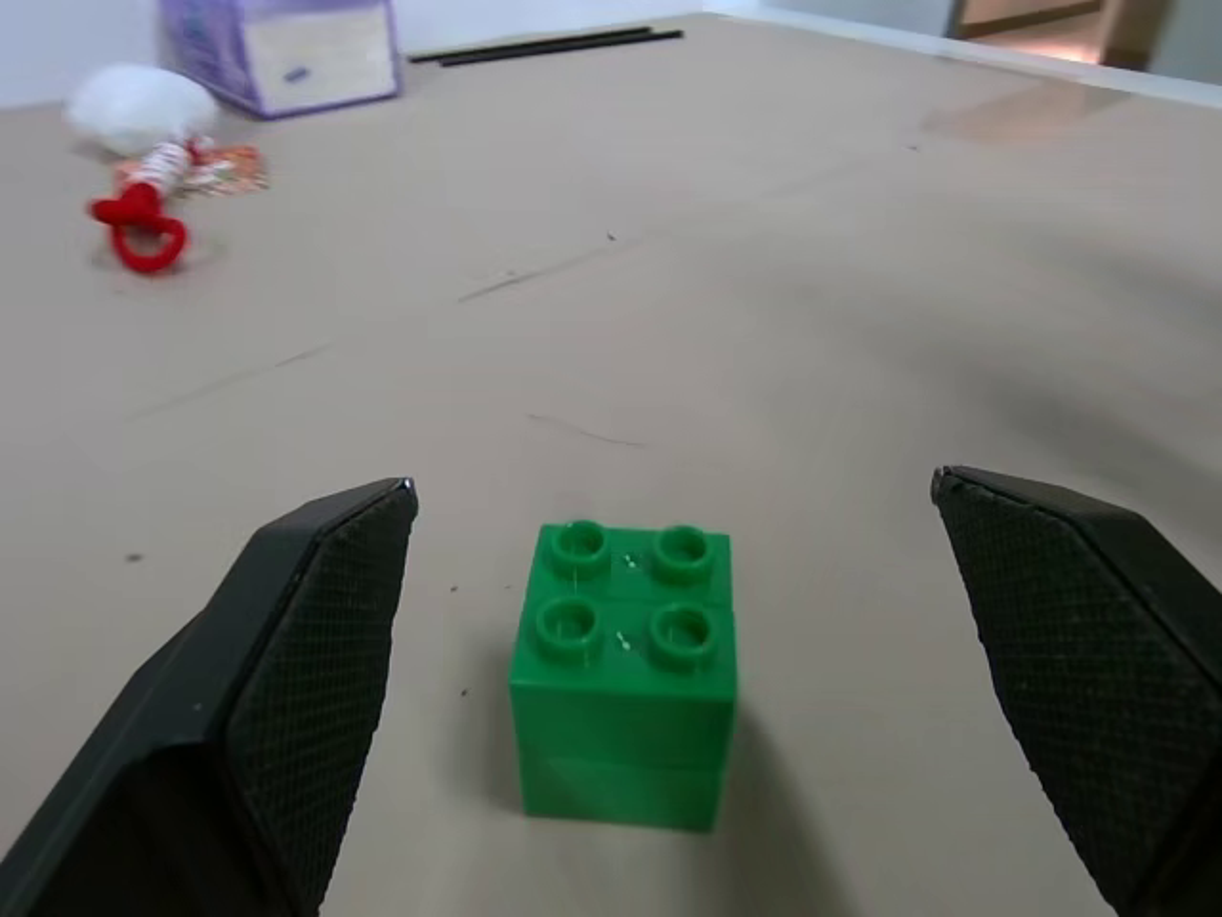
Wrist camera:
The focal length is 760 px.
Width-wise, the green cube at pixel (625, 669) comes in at 3 cm.
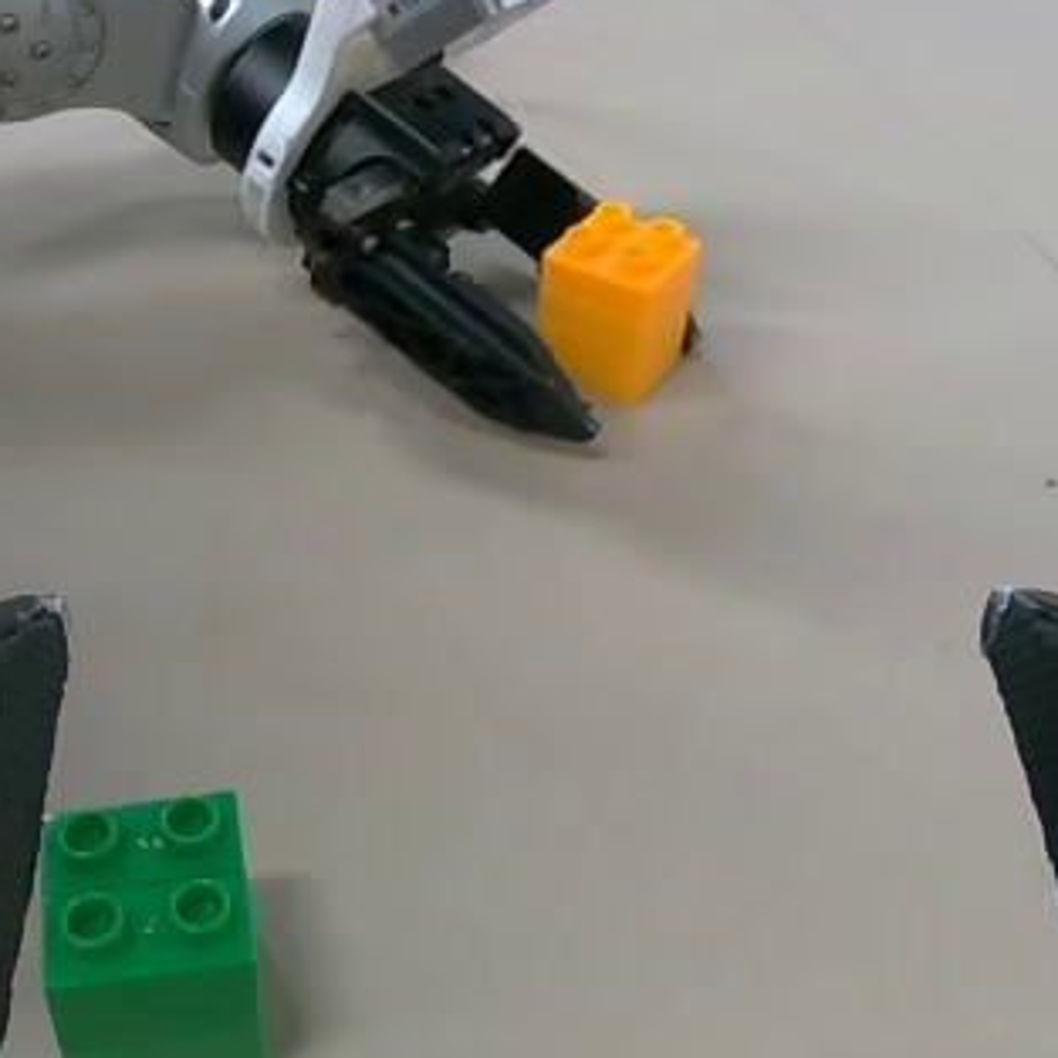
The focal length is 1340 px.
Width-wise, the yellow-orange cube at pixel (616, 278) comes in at 4 cm.
